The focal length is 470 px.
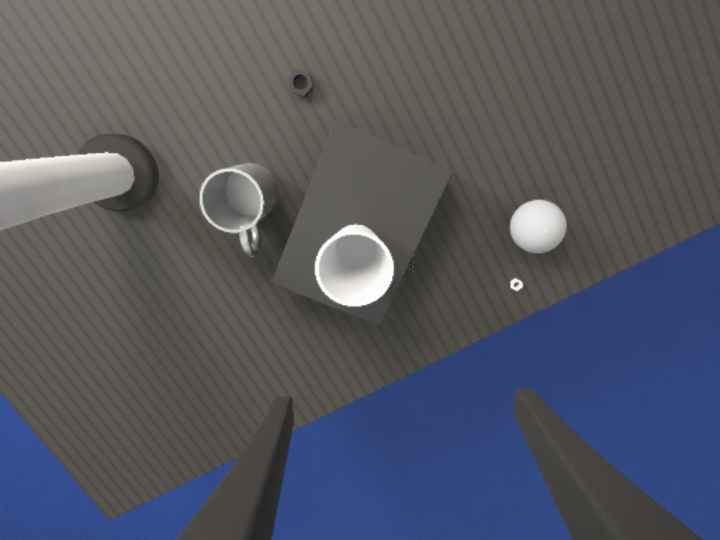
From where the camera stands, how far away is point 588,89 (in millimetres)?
539

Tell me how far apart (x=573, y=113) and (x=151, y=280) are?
0.553m

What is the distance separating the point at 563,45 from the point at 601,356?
1.173 meters

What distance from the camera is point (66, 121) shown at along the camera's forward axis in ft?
1.820

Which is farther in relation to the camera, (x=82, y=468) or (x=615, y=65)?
(x=82, y=468)

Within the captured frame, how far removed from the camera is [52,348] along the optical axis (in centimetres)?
63.5

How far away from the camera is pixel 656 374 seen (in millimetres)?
1464

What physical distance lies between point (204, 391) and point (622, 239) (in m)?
0.580

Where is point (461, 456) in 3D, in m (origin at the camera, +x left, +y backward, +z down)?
(-0.334, -1.552, 0.611)

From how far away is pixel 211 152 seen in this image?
563mm

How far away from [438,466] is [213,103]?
1387 mm

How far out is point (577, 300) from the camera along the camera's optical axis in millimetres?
1399

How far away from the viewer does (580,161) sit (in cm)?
56.1

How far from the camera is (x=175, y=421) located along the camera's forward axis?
0.664 meters

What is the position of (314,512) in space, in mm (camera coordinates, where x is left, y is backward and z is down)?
(156, -1621, 831)

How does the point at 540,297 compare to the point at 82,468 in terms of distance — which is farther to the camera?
the point at 82,468

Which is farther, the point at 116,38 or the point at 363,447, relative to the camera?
the point at 363,447
